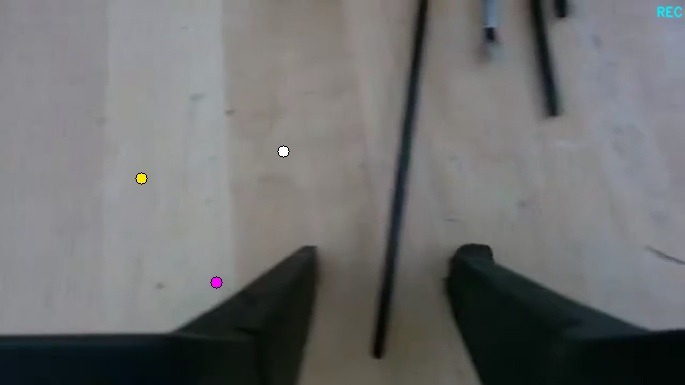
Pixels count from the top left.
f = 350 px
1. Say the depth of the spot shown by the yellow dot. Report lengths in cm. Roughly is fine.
11 cm
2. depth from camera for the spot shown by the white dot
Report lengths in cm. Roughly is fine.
11 cm
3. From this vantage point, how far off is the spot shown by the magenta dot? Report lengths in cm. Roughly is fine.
11 cm
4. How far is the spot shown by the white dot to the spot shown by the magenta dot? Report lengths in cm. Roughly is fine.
5 cm
